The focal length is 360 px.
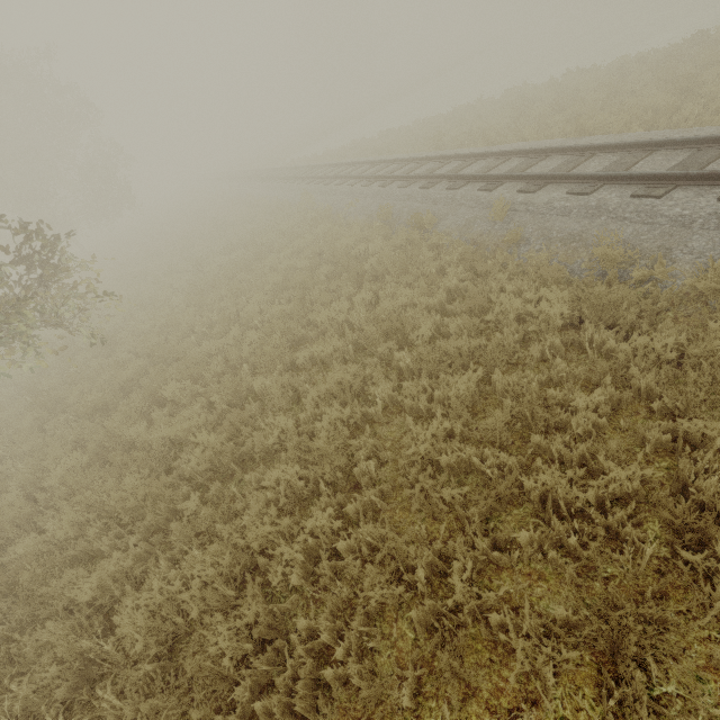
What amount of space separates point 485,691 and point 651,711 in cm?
109

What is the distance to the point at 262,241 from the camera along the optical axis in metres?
14.0

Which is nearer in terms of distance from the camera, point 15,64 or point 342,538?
point 342,538

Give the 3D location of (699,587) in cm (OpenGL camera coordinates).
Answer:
(258, -173, -274)

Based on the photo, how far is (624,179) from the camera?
6680mm

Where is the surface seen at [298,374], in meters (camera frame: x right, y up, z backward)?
(-1.20, -0.28, -7.06)

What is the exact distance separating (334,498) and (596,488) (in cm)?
285

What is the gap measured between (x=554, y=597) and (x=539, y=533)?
0.51m

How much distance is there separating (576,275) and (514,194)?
3.32 metres

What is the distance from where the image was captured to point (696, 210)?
5426 mm

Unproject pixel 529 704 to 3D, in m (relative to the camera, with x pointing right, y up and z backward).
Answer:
(1.27, -2.58, -2.70)

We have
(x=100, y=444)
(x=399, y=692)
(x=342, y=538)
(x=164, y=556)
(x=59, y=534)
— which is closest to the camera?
(x=399, y=692)

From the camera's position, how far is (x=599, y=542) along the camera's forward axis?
3.30 m

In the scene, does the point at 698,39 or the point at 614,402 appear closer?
the point at 614,402

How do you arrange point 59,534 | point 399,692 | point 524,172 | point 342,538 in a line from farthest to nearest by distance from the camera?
point 524,172
point 59,534
point 342,538
point 399,692

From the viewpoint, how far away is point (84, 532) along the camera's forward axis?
5461mm

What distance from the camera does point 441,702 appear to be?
2.87 m

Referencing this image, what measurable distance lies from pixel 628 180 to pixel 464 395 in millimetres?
5569

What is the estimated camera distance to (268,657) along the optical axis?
11.1 feet

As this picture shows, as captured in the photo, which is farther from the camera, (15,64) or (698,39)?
(15,64)

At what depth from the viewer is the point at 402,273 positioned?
8109 millimetres

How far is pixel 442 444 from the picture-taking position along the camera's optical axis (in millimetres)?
4273
